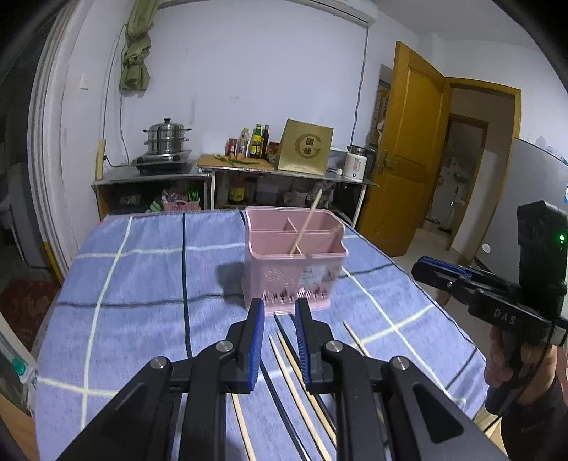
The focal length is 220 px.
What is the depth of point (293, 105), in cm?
140.0
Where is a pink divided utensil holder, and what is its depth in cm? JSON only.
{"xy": [279, 277], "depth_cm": 30.4}
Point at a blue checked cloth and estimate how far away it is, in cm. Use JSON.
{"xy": [117, 316], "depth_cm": 25.7}
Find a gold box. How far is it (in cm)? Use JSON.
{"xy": [304, 148], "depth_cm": 117.0}
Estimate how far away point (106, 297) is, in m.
0.28
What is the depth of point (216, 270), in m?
0.40
